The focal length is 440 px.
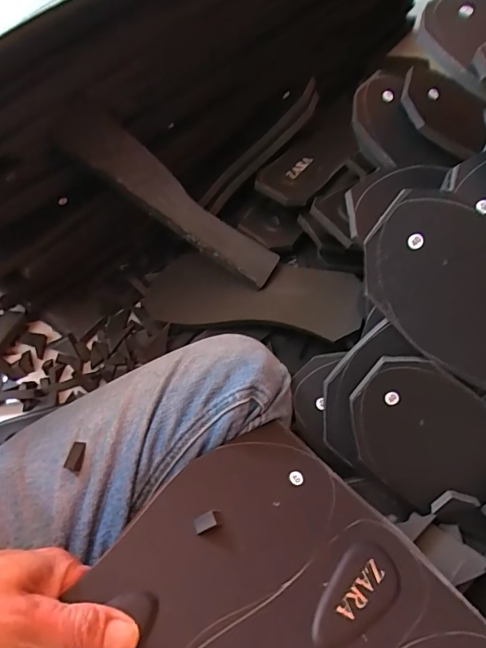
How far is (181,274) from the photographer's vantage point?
1.795ft

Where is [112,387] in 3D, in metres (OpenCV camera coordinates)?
(-0.111, 0.054, 0.378)

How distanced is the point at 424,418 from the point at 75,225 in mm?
406

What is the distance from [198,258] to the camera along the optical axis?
53.6 centimetres

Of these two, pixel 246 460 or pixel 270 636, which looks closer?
pixel 270 636

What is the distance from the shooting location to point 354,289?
439 millimetres

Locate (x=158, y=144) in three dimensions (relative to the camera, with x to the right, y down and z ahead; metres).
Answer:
(-0.112, -0.239, 0.589)

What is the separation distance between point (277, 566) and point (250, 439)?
0.090 m

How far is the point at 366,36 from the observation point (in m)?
0.710

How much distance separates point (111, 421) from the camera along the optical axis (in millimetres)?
345

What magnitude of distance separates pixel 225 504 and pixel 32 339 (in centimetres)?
35.8

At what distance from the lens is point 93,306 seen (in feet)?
1.858

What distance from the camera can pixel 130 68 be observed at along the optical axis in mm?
489

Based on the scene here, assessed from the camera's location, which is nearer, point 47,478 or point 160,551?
point 160,551

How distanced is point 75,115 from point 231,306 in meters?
0.254

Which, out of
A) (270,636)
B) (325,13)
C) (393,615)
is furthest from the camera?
(325,13)

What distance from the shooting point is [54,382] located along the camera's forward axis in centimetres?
51.4

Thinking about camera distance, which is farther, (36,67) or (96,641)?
(36,67)

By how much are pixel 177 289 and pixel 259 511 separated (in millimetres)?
303

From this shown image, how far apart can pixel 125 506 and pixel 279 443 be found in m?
0.122

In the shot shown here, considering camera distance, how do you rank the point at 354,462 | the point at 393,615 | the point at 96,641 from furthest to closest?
the point at 354,462, the point at 393,615, the point at 96,641

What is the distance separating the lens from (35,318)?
1.840ft

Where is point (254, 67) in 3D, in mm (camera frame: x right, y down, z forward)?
(15, -321, 555)
